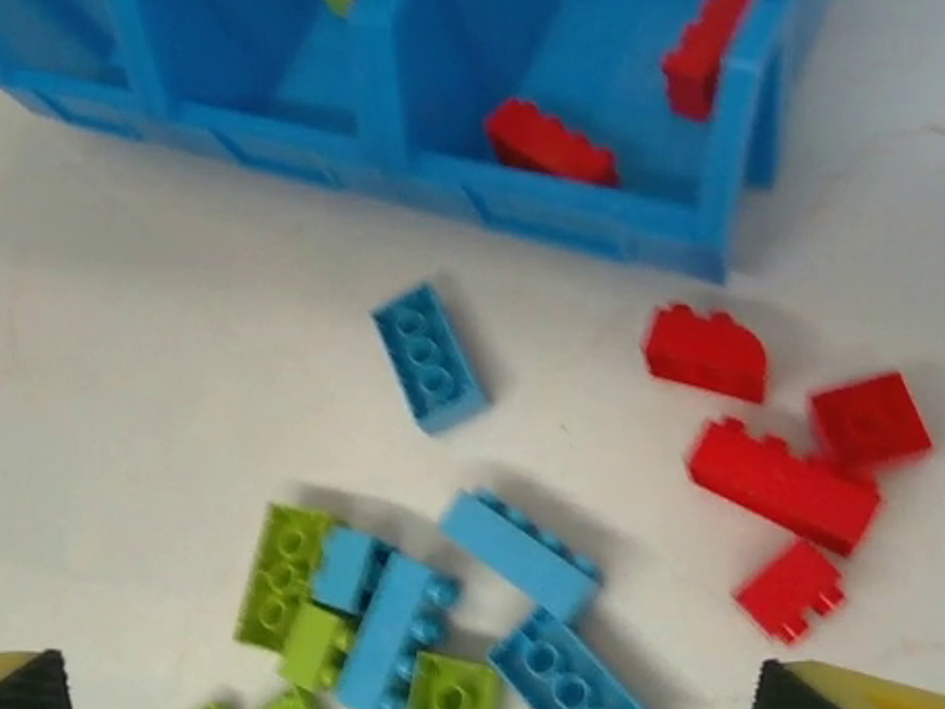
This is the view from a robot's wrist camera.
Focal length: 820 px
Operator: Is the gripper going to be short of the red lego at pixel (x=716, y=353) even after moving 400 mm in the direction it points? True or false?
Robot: false
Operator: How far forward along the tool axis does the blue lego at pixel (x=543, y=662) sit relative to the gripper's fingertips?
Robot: Projected onto the approach axis, the distance from the fingertips to the blue lego at pixel (x=543, y=662) comes to 166 mm.
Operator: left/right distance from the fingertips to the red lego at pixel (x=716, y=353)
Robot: Measured sideways from the fingers, the position of the red lego at pixel (x=716, y=353) is 117 mm right.
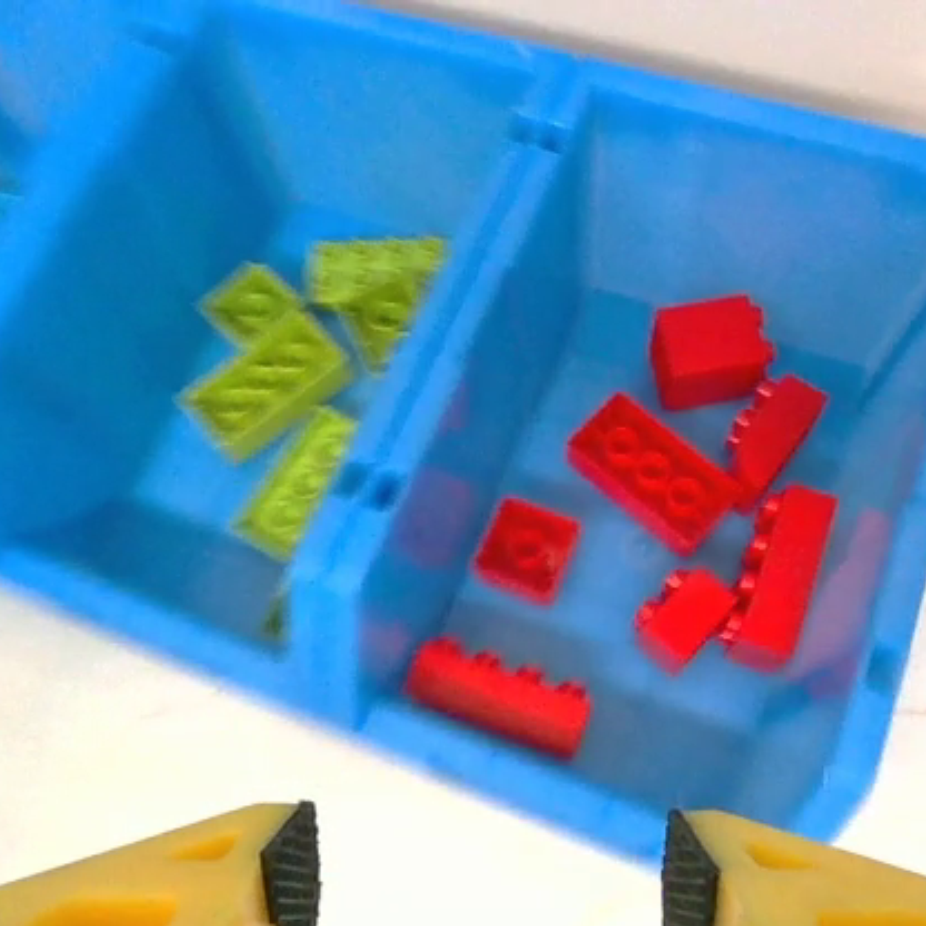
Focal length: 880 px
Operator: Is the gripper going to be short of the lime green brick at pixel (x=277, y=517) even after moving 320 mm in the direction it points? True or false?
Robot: false
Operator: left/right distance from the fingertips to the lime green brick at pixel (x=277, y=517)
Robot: Measured sideways from the fingers, the position of the lime green brick at pixel (x=277, y=517) is 87 mm left.
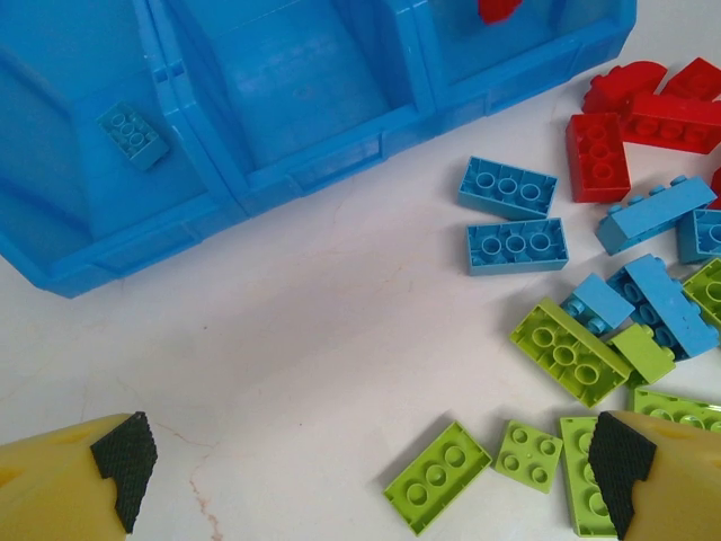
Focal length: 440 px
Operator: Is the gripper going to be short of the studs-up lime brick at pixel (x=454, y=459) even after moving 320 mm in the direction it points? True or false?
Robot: false
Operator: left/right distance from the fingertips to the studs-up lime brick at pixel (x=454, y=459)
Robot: Measured sideways from the fingers, the position of the studs-up lime brick at pixel (x=454, y=459) is 56 mm right.
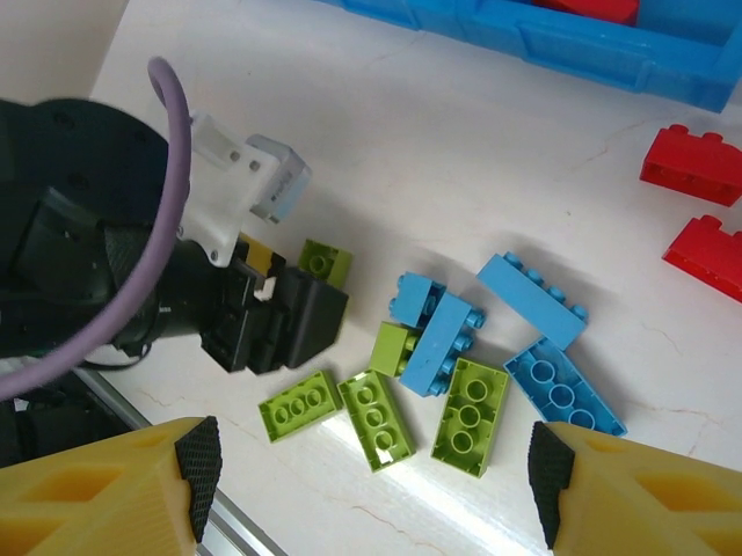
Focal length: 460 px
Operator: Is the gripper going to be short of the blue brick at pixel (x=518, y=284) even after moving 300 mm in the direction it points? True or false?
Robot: false
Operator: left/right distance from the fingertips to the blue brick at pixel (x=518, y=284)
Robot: Measured sideways from the fingers, the position of the blue brick at pixel (x=518, y=284) is 83 mm right.
